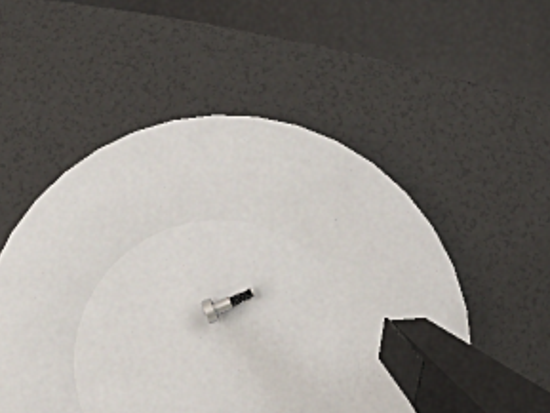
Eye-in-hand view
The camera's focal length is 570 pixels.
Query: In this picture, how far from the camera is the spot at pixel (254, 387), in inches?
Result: It's about 10.0 inches away.
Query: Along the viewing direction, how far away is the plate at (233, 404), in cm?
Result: 25.2 centimetres, roughly.
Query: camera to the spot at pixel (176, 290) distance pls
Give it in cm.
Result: Roughly 26.7 centimetres.
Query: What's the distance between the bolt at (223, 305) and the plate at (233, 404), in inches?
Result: Around 1.8 inches, point to point.
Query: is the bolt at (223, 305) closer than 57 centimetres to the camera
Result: Yes.
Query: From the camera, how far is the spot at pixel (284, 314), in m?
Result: Looks like 0.263 metres.
